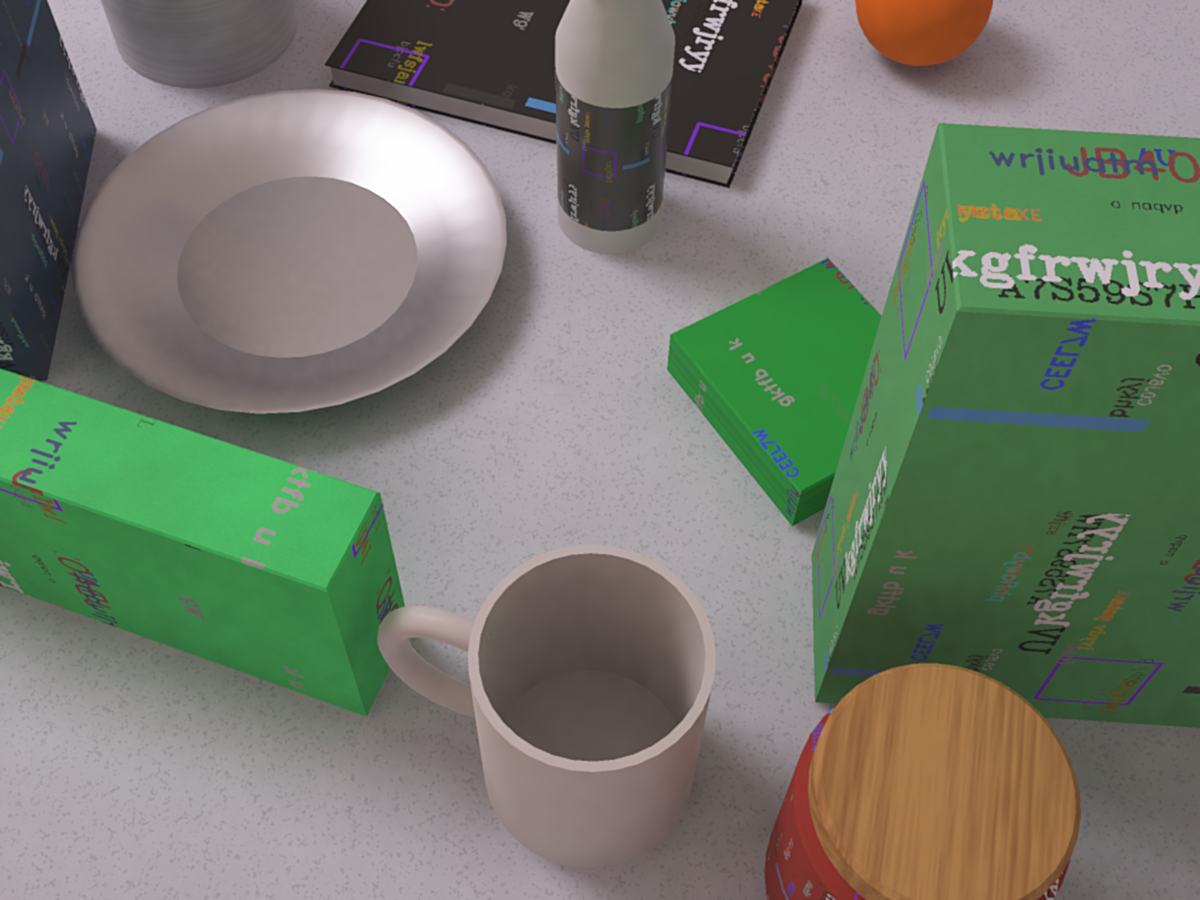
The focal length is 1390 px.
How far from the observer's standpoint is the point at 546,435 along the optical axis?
0.56m

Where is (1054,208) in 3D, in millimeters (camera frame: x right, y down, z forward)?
(108, -57, 330)

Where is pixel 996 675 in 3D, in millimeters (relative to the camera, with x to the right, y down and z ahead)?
(134, 76, 469)

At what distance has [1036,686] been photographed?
18.66 inches

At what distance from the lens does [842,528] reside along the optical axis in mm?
459

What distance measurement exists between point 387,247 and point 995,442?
12.99 inches

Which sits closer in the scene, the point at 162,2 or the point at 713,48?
the point at 162,2

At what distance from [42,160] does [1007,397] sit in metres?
0.42

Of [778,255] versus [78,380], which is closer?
[78,380]

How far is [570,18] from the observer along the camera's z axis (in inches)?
20.78

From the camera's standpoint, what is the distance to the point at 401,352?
1.846 feet

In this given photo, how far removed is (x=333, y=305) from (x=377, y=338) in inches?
1.13

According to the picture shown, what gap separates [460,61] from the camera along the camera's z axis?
2.163 ft

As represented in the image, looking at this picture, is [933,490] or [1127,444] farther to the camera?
[933,490]

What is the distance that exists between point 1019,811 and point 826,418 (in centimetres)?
19.5

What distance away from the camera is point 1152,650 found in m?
0.45

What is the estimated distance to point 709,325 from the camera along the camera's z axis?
22.03 inches
